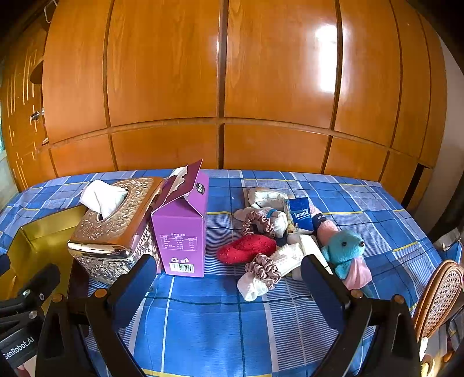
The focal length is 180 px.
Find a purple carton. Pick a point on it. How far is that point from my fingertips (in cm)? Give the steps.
Where the fingertips would meet: at (229, 251), depth ≈ 12.9 cm
Purple carton: at (183, 232), depth ≈ 19.4 cm
Ahead = object depth - fingertip depth = 19.4 - 12.9 = 6.5 cm
Right of the fingertips ≈ -5.1 cm
Down from the fingertips ≈ -0.3 cm
Straight-line distance = sqrt(ahead^2 + right^2 + down^2) = sqrt(6.5^2 + (-5.1)^2 + (-0.3)^2) = 8.3 cm
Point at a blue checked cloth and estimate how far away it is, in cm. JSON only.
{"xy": [203, 319], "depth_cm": 19.0}
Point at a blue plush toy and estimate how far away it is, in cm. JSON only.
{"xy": [345, 249], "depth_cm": 22.3}
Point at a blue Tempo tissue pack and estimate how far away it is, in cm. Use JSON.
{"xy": [302, 216], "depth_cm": 31.4}
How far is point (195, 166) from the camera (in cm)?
23.0
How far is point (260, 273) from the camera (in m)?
0.216
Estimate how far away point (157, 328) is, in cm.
17.0
